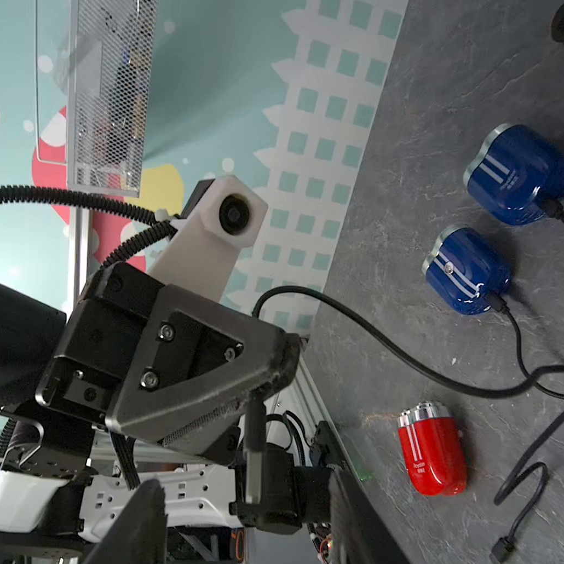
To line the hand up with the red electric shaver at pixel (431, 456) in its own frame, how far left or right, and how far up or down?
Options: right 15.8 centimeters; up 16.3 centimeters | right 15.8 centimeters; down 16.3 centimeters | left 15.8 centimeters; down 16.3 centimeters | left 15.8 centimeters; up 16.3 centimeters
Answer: right 15.8 centimeters; down 16.3 centimeters
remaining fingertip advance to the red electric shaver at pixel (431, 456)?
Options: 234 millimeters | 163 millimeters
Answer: 163 millimeters
